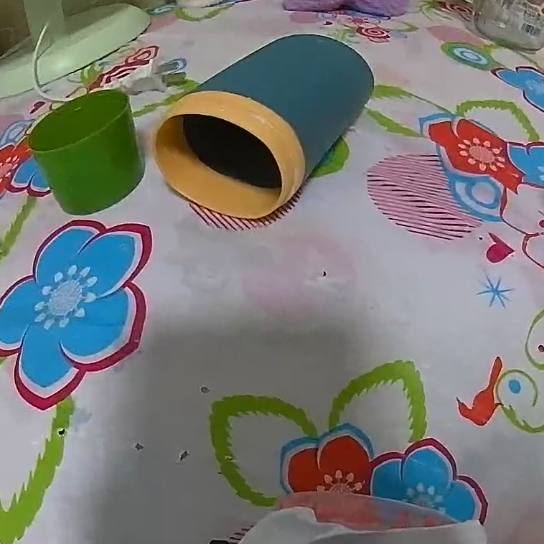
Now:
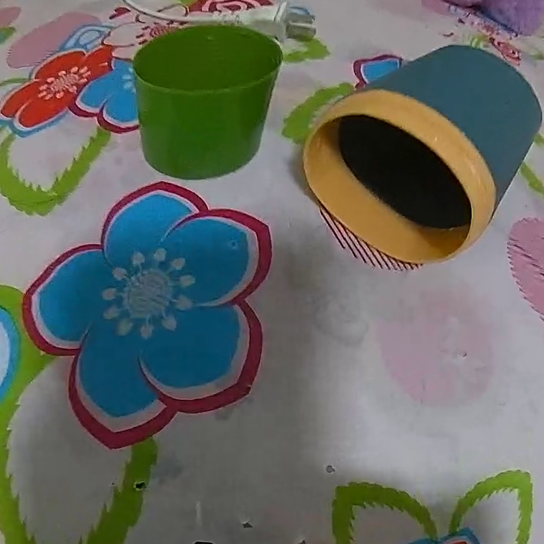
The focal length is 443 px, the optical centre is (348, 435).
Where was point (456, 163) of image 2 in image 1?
[245, 121]
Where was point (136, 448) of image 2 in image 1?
[59, 405]
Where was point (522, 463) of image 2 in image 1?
[402, 354]
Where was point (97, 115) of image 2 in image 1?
[27, 188]
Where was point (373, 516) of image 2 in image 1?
[248, 423]
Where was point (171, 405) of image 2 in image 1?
[82, 369]
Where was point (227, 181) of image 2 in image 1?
[119, 205]
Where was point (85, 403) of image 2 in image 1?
[25, 383]
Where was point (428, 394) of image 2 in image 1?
[290, 313]
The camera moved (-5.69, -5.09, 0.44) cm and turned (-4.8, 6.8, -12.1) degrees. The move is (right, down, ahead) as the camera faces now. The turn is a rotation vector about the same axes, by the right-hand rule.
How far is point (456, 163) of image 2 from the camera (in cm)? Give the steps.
Match in image 1: (245, 121)
Lens distortion: too large to triangulate
Depth by eye ≈ 10.7 cm
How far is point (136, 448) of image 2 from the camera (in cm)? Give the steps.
Match in image 1: (59, 405)
Lens distortion: too large to triangulate
Depth by eye ≈ 12.2 cm
